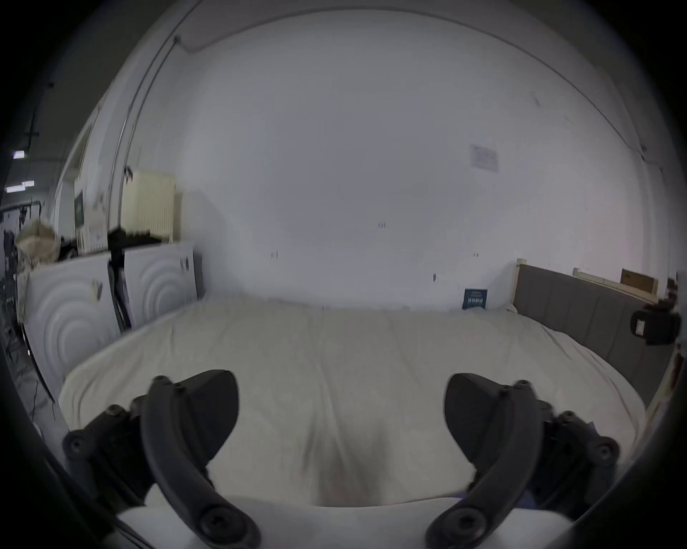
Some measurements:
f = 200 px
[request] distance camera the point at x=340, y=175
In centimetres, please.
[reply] 107.5 centimetres
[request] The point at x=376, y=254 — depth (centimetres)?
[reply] 114.1 centimetres
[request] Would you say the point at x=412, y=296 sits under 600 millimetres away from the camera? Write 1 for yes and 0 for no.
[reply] 0
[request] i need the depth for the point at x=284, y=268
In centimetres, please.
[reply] 121.2 centimetres
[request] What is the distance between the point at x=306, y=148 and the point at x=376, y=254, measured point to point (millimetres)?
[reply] 768 millimetres
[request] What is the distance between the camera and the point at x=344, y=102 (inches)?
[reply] 38.1 inches
